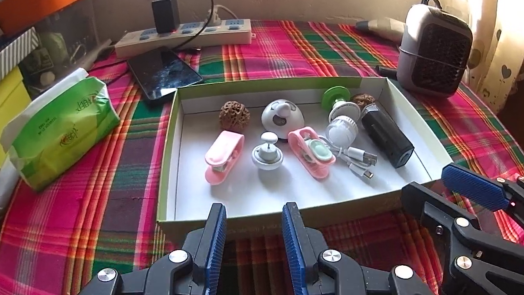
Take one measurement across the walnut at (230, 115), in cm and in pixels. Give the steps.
Actual size ≈ 2.8 cm
Opposite edges: (219, 113), (249, 119)
Size in the image = sqrt((249 - 219)^2 + (119 - 113)^2) = 31 px
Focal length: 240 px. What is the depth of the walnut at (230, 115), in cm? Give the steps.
Distance from the camera = focal length * actual size / size in the image = 240 * 2.8 / 31 = 21.7 cm
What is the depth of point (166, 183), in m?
0.160
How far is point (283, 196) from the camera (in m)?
0.184
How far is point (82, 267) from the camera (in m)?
0.136
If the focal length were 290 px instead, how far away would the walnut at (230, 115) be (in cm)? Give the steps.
Distance from the camera = focal length * actual size / size in the image = 290 * 2.8 / 31 = 26.2 cm
